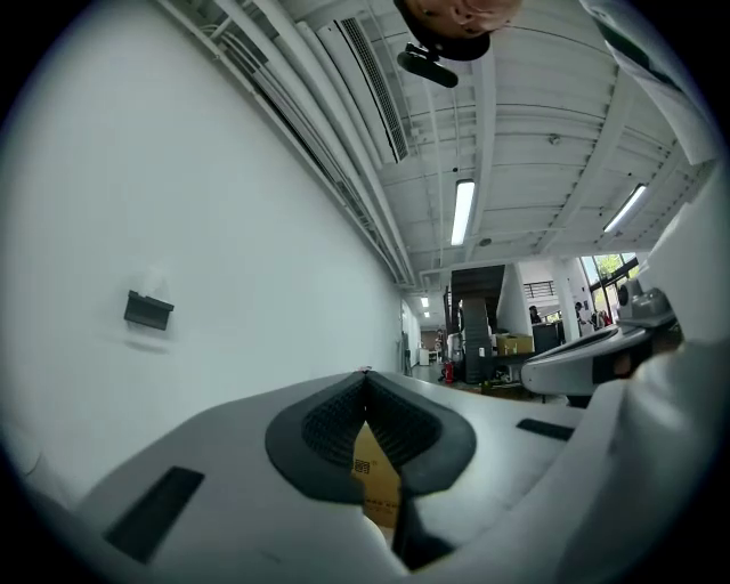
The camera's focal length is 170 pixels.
Question: Depth estimate for the spot at pixel (242, 273), please. Use cm. Tell me briefly.
Answer: Estimated at 79 centimeters.

Question: Where along the depth axis is the spot at pixel (273, 188), counting from the camera (cm)? Tell me briefly.
Answer: Roughly 100 centimeters from the viewpoint.

Question: How much distance lies between the spot at pixel (273, 188) and the spot at pixel (443, 288), point to point (cm)? Tell me briefly.
Answer: About 427 centimeters.

Question: Give me the range from the camera to the spot at pixel (244, 256). Use cm. Tell me briefly.
Answer: I'd say 81 centimeters.

Question: How much farther off is the spot at pixel (443, 288) than the spot at pixel (372, 215) (cm)? Tell me briefly.
Answer: Close to 228 centimeters.

Question: Kindly provide the distance between the spot at pixel (244, 256) and the spot at pixel (372, 215). Use cm. Tell me briefly.
Answer: Looks like 154 centimeters.

Question: At what distance from the camera does the spot at pixel (211, 319) appear (cm)? Tell me briefly.
Answer: Close to 62 centimeters.

